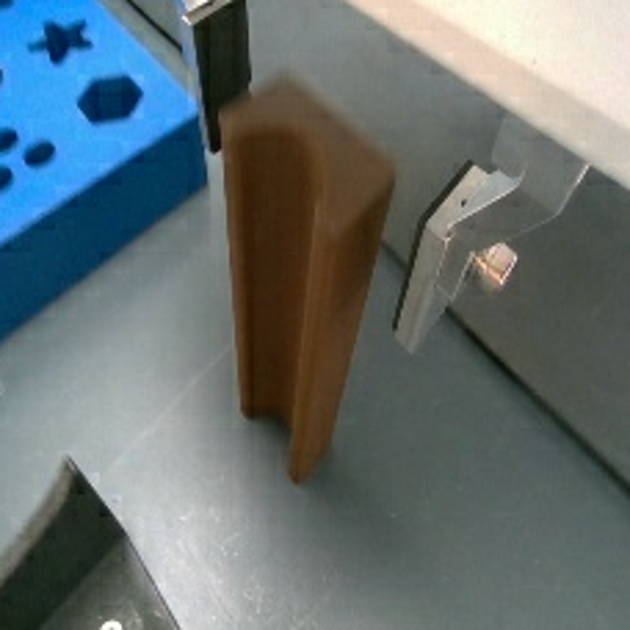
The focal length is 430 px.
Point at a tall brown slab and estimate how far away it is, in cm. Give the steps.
Location: (291, 280)
Endpoints: (303, 85), (326, 447)
Size in the image = sqrt((326 - 303)**2 + (447 - 85)**2) = 363 px
Physical size ~ 14.2 cm
Distance = focal length * physical size / size in the image = 430 * 14.2 / 363 = 16.8 cm
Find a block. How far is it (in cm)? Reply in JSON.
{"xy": [67, 139], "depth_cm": 26.7}
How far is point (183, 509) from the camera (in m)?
0.222
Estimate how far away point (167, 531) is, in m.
0.217
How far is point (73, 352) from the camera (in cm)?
25.9
